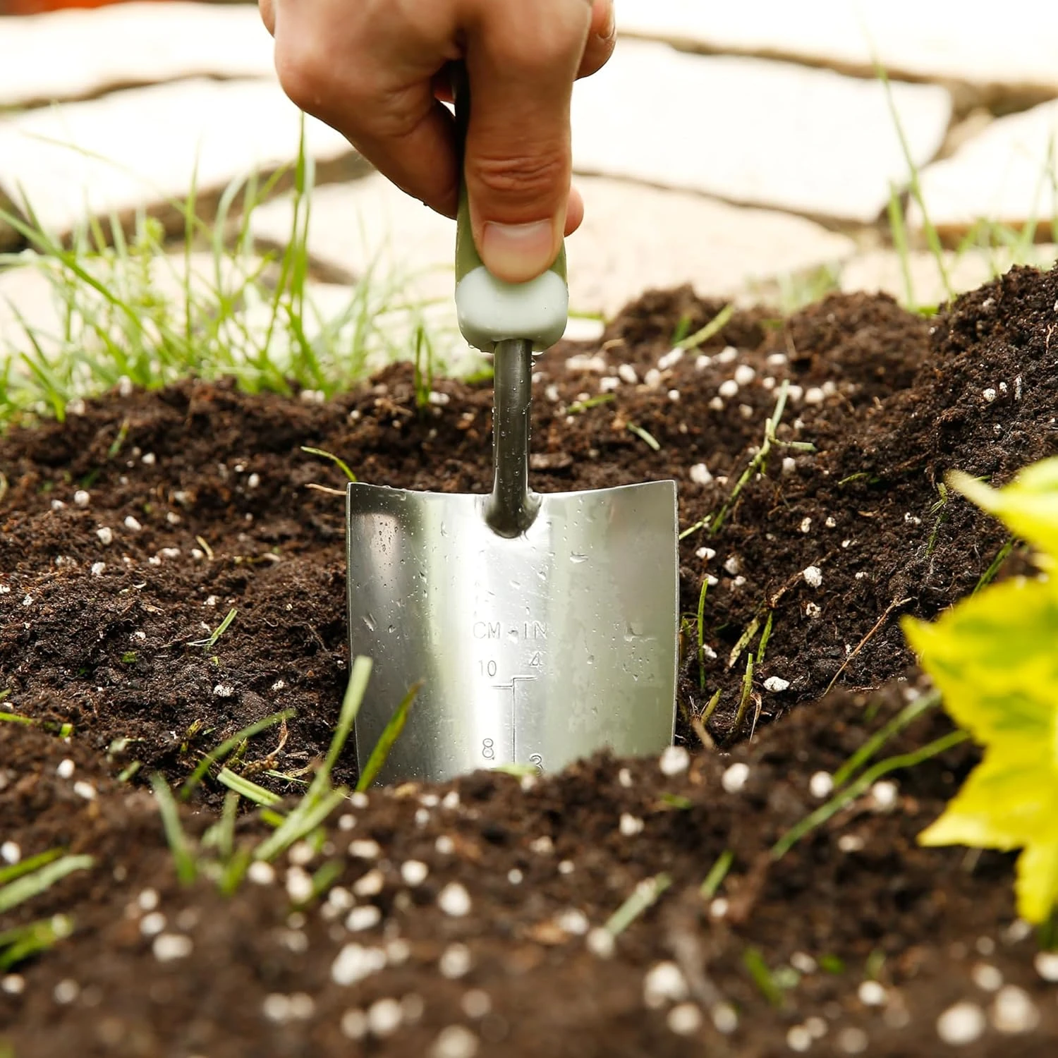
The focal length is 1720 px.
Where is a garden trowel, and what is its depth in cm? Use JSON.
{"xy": [511, 584], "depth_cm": 43.9}
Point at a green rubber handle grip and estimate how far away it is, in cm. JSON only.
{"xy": [490, 293], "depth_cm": 41.4}
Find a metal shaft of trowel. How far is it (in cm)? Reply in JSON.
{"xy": [510, 440], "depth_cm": 43.8}
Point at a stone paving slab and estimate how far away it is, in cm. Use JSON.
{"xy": [598, 250], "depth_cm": 73.3}
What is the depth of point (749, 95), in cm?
83.4
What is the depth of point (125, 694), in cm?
41.8
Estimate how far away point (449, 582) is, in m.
0.439
